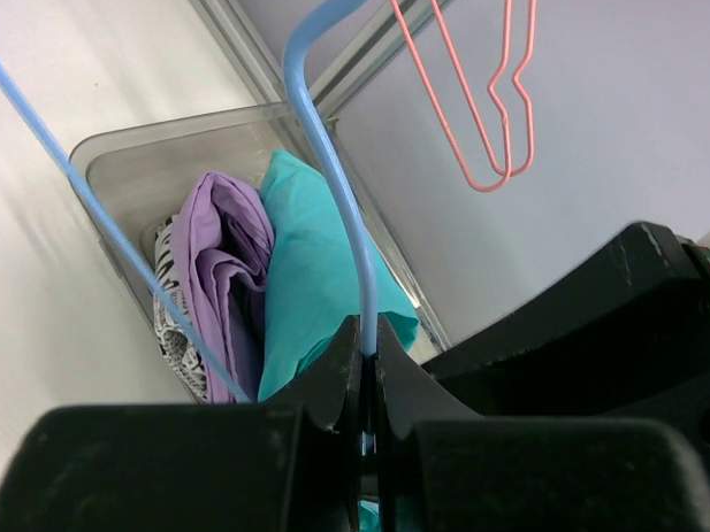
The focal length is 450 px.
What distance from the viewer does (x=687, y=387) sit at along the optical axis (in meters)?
0.09

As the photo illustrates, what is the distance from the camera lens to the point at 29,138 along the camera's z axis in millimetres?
435

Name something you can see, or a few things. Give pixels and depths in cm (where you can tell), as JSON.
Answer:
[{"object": "teal garment", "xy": [313, 257], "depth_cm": 30.6}, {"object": "light-blue hanger", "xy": [325, 144]}, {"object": "clear bin", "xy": [140, 166]}, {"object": "pink hanger", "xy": [493, 186]}]

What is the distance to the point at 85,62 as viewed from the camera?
1.618ft

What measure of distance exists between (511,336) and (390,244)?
0.48 metres

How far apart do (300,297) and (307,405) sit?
21.3 cm

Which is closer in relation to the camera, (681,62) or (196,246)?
(196,246)

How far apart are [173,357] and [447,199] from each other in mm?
373

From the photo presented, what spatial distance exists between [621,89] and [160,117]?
0.48 meters

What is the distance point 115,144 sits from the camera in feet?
1.30

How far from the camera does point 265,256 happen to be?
0.34 meters

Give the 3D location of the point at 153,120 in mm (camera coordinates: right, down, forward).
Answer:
(-232, -168, 520)

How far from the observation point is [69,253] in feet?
1.39

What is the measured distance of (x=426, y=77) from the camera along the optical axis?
496mm

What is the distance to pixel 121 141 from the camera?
0.40 metres

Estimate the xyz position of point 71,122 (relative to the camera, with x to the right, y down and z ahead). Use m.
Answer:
(-0.291, -0.148, 0.464)

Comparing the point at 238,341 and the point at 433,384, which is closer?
the point at 433,384

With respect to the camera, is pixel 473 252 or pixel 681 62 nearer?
pixel 681 62
